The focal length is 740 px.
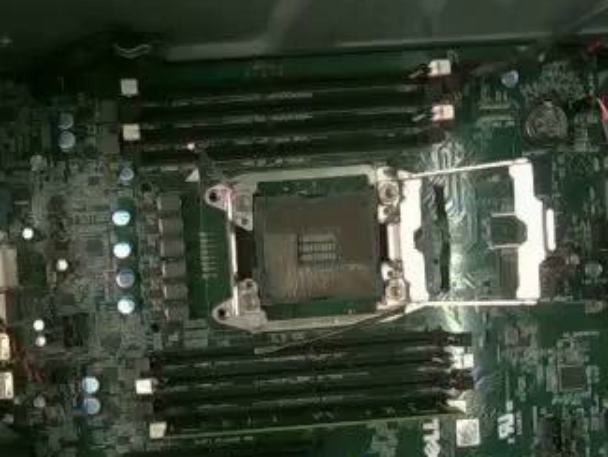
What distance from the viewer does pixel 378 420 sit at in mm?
357

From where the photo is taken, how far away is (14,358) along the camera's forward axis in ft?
1.04

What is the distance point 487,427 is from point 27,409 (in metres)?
0.22

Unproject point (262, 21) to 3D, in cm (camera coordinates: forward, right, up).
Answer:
(31.6, -1.8, 8.6)

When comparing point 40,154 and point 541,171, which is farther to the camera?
point 541,171

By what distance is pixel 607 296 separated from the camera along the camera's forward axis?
0.37 meters

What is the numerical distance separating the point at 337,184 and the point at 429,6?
0.09 meters

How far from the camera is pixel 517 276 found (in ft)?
1.08

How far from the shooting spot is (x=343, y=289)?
1.168ft

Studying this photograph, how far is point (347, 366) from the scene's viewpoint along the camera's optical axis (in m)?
0.35

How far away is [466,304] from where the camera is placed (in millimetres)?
361

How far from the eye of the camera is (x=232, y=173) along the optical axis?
35.1 centimetres

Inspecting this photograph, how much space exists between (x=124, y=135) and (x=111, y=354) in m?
0.10

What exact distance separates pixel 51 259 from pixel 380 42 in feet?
0.60

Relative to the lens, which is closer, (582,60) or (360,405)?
(360,405)

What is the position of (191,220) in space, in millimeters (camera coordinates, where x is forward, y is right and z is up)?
(347, -53, 4)

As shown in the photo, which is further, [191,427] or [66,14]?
[191,427]
